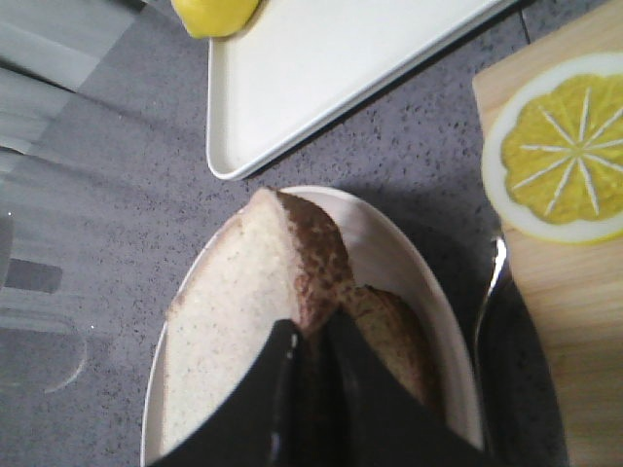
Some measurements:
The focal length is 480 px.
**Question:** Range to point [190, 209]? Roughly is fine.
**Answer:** 14 inches

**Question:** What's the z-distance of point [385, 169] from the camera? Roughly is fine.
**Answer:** 9 inches

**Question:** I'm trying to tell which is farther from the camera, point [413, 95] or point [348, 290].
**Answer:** Point [413, 95]

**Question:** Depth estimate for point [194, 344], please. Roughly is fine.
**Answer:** 7 inches

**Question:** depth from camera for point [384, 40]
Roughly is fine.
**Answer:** 10 inches

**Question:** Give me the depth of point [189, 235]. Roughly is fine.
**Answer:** 13 inches

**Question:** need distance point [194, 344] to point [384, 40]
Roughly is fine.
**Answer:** 7 inches

